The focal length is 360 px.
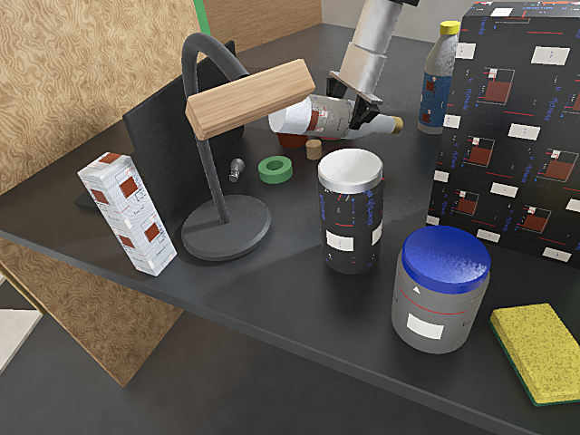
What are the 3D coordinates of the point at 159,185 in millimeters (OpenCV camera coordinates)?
(-202, -50, 554)

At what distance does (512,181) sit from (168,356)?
1162 millimetres

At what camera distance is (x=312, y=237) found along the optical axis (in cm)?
52.9

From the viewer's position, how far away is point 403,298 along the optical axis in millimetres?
350

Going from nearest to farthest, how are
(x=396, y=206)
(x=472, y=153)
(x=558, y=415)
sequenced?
(x=558, y=415) → (x=472, y=153) → (x=396, y=206)

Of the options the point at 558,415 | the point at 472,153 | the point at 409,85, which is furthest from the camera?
the point at 409,85

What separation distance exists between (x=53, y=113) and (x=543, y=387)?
952 mm

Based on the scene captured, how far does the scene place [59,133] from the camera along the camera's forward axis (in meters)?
0.80

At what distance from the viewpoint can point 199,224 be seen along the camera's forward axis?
1.820 ft

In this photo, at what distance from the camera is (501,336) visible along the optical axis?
14.66 inches

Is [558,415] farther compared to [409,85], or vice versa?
[409,85]

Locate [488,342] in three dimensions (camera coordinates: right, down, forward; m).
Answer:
(0.211, 0.132, 0.381)

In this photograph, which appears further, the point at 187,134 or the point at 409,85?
the point at 409,85

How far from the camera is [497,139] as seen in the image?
39.1cm

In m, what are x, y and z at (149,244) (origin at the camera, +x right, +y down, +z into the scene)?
(-0.188, 0.036, 0.483)

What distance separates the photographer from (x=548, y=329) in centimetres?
35.9

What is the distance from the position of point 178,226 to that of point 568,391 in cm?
52.2

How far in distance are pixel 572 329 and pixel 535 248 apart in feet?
0.34

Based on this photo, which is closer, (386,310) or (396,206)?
(386,310)

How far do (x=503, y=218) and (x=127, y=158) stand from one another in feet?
1.51

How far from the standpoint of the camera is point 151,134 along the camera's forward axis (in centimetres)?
51.1

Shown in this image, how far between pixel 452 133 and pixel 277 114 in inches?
9.30

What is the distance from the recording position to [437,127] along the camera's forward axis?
0.69 metres
